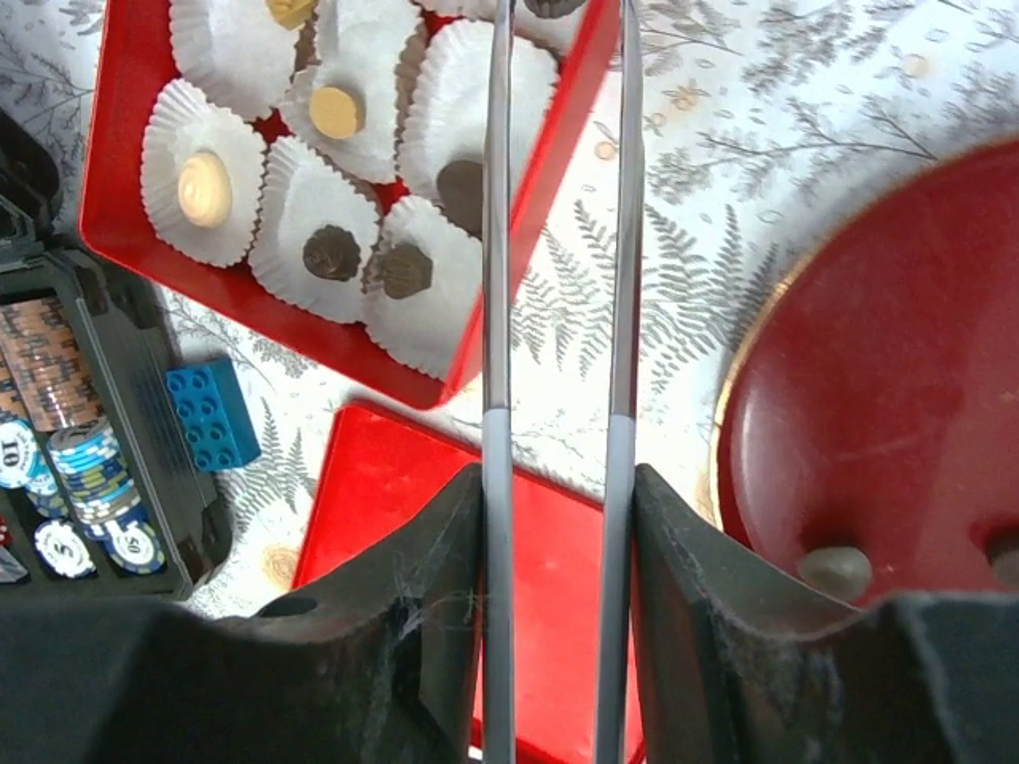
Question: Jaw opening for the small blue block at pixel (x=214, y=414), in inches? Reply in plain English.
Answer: It measures about 1.5 inches.

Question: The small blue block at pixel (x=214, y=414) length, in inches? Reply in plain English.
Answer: around 2.6 inches

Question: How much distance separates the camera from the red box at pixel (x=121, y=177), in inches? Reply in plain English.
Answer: 13.3 inches from the camera.

